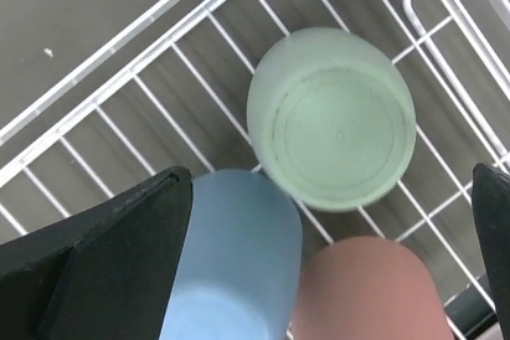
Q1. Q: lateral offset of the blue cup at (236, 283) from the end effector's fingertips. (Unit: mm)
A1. 33 mm to the left

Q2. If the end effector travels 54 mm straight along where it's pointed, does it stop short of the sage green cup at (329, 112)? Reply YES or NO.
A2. NO

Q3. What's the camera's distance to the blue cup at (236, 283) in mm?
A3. Approximately 174 mm

